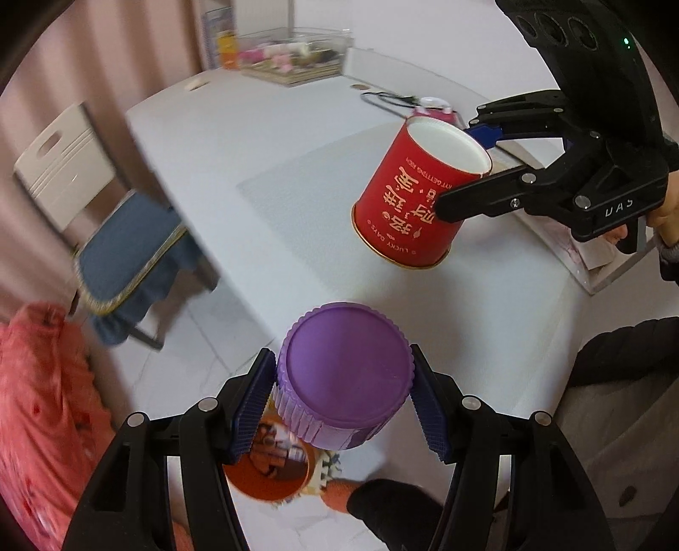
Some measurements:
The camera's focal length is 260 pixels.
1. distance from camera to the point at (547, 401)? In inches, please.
8.0 inches
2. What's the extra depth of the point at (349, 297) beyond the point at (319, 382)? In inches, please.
6.8 inches
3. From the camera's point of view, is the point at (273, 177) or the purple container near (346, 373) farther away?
the point at (273, 177)
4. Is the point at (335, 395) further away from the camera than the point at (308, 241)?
no
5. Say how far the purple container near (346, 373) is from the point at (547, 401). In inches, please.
11.4 inches
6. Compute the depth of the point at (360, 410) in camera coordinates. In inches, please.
3.2 inches
